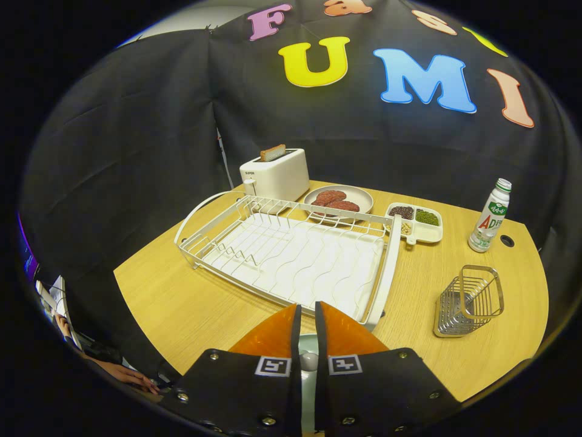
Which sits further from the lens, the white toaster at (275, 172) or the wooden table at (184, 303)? That's the white toaster.
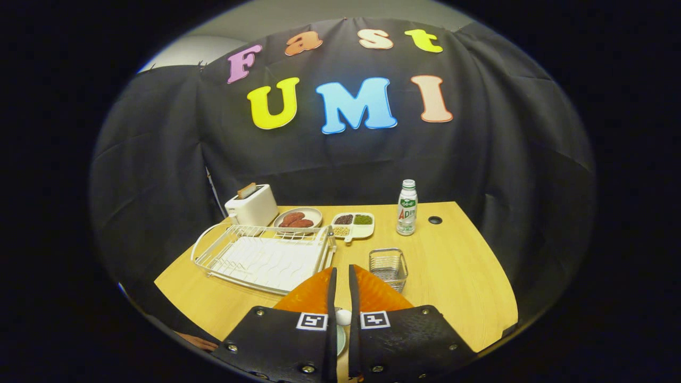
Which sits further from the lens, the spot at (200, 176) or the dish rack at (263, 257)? That's the spot at (200, 176).
